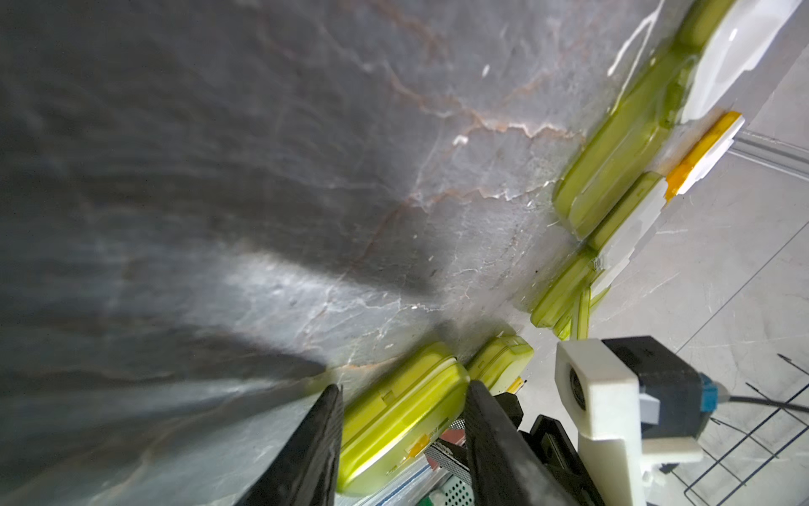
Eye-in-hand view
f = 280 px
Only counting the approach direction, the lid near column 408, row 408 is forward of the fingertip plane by 0.01 metres.
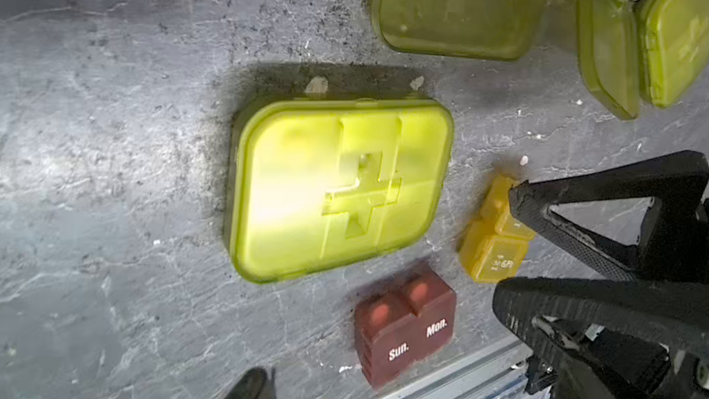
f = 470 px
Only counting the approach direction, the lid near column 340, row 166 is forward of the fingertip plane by 0.10 metres.
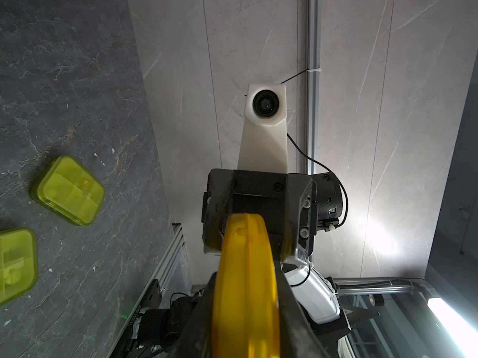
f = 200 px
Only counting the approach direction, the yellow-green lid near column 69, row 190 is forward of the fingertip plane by 0.18 metres.
